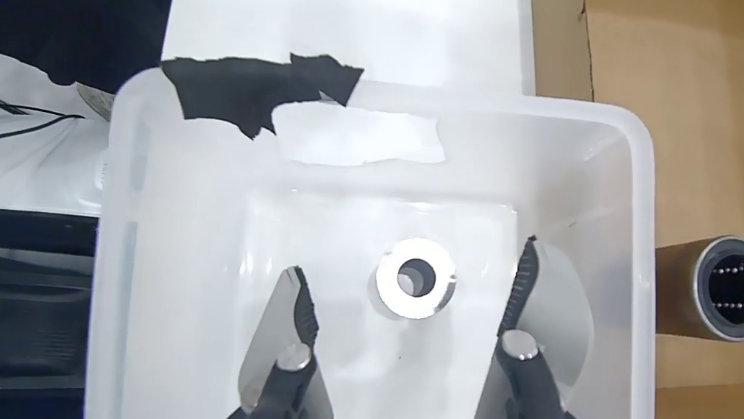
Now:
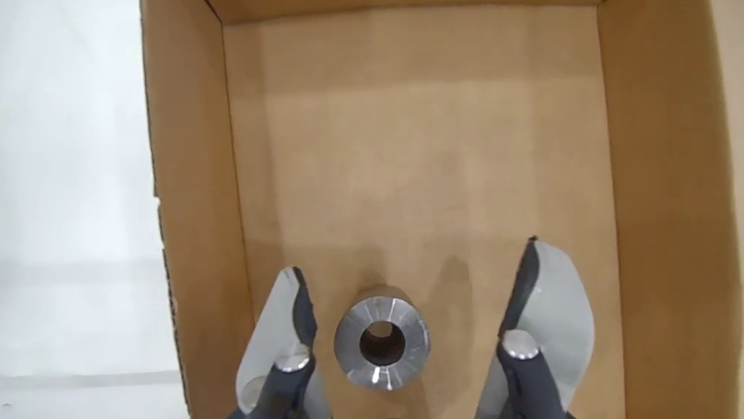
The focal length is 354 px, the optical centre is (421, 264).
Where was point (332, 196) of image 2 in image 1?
[600, 81]
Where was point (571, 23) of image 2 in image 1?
[741, 8]
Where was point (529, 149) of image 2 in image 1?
[723, 77]
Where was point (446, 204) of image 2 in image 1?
[673, 101]
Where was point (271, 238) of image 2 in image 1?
hidden
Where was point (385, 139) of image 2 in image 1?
[635, 51]
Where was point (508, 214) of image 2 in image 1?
[712, 116]
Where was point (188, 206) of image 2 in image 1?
[570, 35]
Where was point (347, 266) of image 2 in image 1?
hidden
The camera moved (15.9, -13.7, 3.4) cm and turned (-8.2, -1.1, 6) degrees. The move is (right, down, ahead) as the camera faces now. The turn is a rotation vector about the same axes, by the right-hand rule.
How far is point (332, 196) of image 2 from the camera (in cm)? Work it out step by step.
Same point in image 1: (600, 81)
Lens distortion: small
Corrected for the turn = (600, 81) rotated by (8.2, 1.1, -6) degrees = (601, -12)
Disparity in x = 601 - 332 = 269 px
Pixels from centre = 601 - 421 = 180 px
Depth = (focal length · move right - pixels from centre · move ahead) / disparity = (354 · 15.9 - 180 · 3.4) / 269 = (5628.6 - 612) / 269 = 5016.6 / 269 = 18.6 cm
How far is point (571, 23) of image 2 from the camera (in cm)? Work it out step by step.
Same point in image 1: (741, 8)
Lens distortion: too large to triangulate
Estimated depth ≈ 18.3 cm
